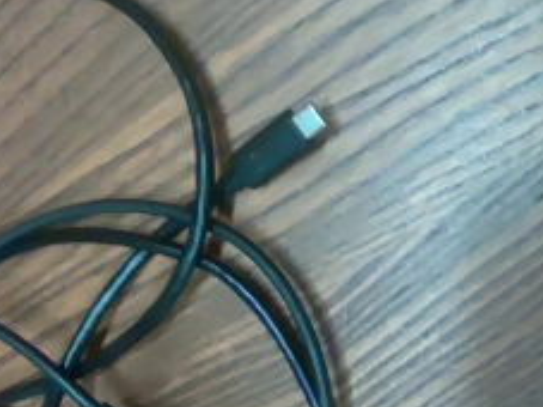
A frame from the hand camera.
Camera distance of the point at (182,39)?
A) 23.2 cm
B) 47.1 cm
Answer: A
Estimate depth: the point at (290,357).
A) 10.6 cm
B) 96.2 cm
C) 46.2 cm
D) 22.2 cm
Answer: D
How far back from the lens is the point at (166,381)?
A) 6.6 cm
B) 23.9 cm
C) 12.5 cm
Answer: B
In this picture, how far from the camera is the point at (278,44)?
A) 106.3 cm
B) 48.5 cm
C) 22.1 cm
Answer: C
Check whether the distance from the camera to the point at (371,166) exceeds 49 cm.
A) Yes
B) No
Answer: B
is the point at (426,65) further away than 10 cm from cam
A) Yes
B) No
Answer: A
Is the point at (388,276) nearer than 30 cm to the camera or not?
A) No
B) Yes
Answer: B
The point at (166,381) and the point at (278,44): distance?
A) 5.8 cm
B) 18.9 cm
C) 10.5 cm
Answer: C
